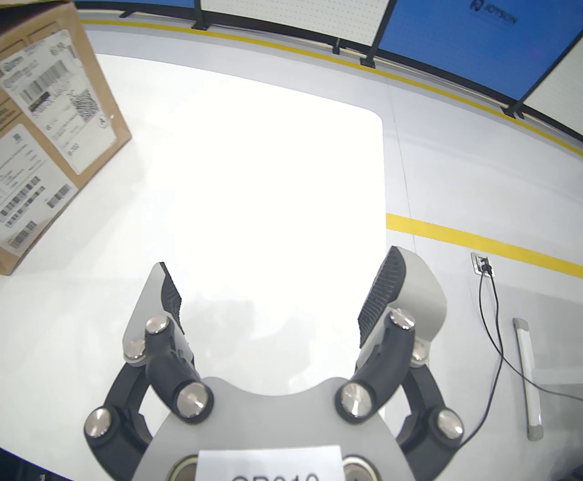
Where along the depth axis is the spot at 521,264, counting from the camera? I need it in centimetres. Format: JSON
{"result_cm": 110.0}
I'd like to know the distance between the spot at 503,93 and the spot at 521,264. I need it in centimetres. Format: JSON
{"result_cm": 185.7}
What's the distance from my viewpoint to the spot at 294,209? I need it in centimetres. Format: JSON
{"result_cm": 28.9}
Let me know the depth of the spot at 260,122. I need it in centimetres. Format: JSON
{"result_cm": 35.6}
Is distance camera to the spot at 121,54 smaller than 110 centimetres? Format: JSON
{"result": false}
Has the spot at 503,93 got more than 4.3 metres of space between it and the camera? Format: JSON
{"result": false}
